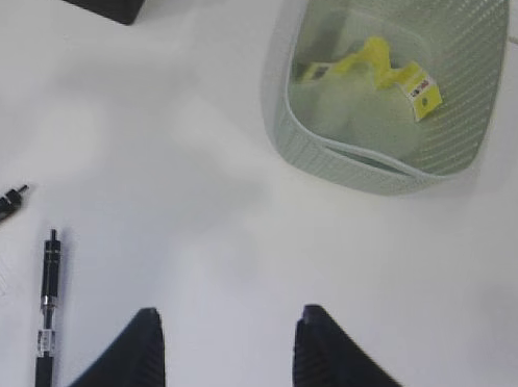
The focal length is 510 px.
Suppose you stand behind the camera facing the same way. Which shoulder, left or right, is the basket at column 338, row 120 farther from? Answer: left
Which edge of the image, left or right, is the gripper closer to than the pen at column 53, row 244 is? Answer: right
